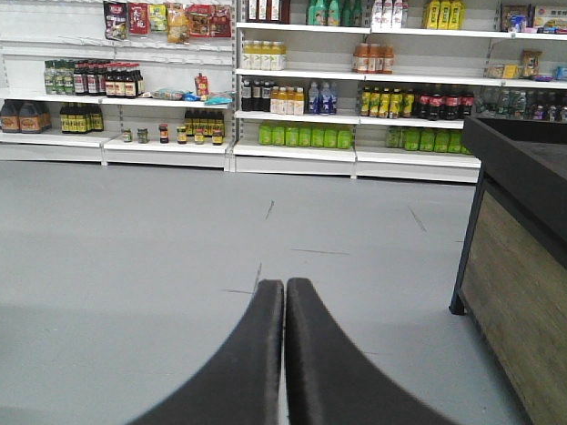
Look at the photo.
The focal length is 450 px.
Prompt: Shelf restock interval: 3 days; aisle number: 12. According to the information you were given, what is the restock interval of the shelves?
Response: 3 days

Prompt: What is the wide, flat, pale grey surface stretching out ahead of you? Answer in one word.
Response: Floor

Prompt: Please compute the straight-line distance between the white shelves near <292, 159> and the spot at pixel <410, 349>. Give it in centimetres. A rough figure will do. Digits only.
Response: 189

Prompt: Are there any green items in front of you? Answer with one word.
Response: Yes

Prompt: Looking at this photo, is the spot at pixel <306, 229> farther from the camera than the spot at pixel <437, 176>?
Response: no

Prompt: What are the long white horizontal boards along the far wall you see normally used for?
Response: They are normally used for holding and displaying goods.

